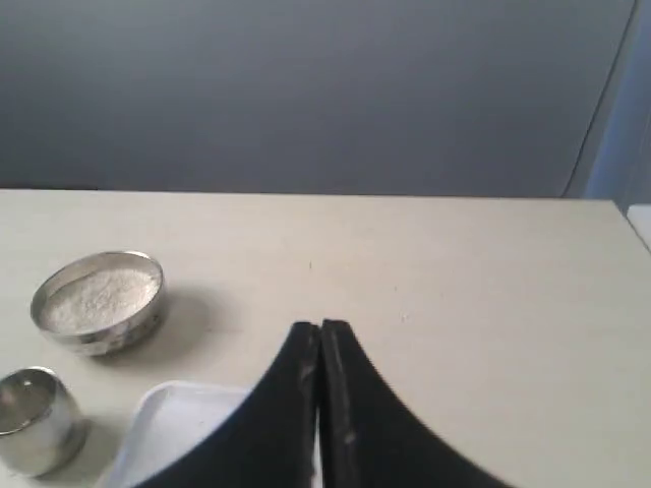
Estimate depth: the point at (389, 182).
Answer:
approximately 1.091 metres
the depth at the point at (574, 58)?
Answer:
approximately 0.926 metres
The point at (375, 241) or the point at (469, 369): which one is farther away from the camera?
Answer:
the point at (375, 241)
